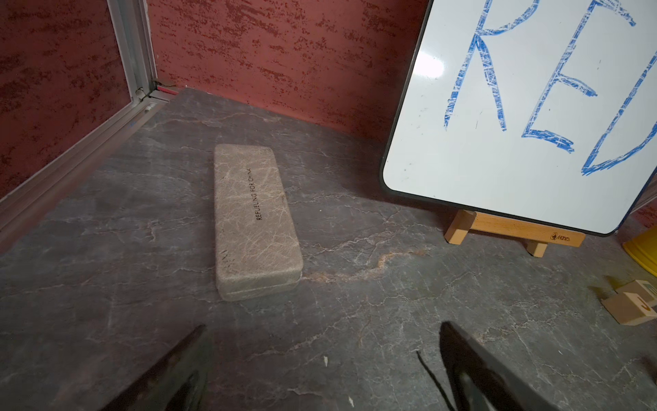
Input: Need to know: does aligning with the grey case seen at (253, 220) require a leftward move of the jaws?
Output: Yes
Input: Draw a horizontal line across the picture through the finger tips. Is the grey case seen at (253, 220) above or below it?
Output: Above
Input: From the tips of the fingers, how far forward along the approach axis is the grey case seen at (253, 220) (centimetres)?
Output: 10.9
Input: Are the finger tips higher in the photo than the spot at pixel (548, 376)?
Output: Yes
